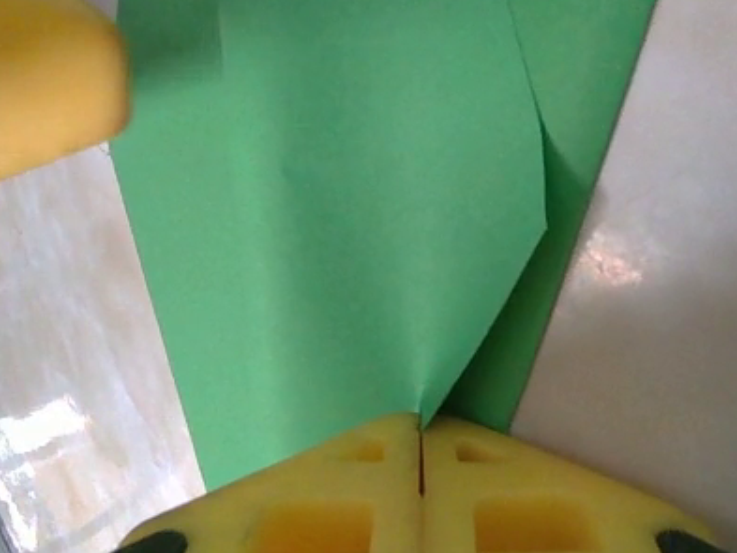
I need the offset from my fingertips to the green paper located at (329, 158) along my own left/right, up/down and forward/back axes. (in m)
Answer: To get to the green paper located at (329, 158): 0.01 metres left, 0.03 metres up and 0.02 metres forward.
